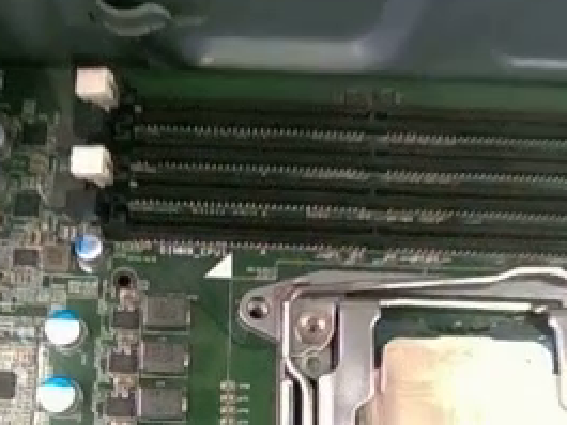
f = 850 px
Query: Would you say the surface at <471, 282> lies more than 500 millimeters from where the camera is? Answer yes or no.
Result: no
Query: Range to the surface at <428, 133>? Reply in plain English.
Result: Around 219 millimeters.
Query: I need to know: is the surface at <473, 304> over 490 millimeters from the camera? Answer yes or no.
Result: no
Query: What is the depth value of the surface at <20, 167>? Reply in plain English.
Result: Looks like 207 millimeters.
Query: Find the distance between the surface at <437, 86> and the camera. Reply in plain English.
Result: 223 millimeters or so.
